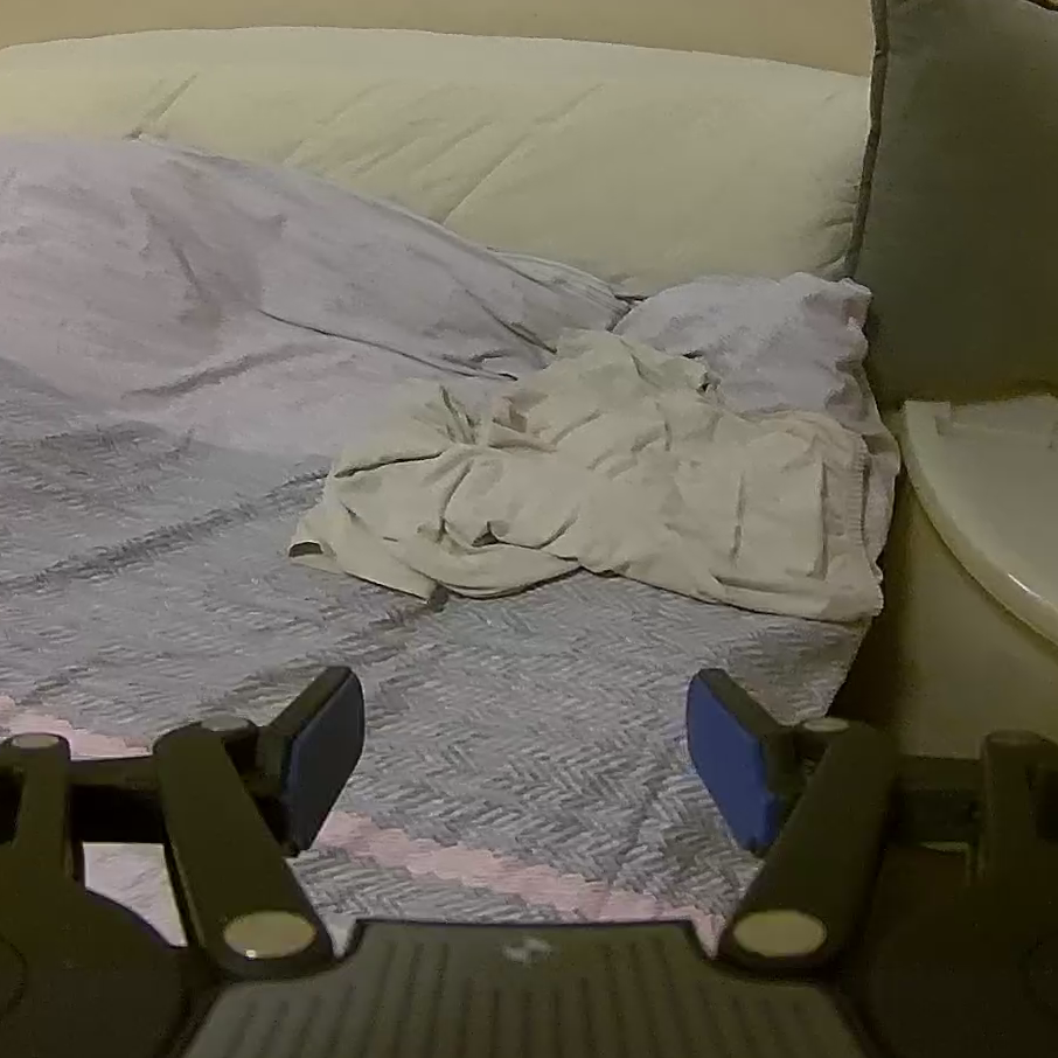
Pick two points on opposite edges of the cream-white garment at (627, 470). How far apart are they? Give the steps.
Real size ≈ 40.5 cm
Endpoints: (343, 453), (868, 485)
Size in pixels = √((868 − 343)² + (485 − 453)²) = 526 px
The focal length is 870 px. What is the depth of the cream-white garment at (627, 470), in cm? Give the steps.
Depth = focal length × real size / size in pixels = 870 × 40.5 / 526 = 67.0 cm
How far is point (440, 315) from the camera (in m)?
0.74
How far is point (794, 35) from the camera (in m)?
0.74
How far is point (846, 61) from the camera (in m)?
0.75
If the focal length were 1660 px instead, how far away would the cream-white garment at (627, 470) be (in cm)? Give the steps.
Depth = focal length × real size / size in pixels = 1660 × 40.5 / 526 = 127.8 cm
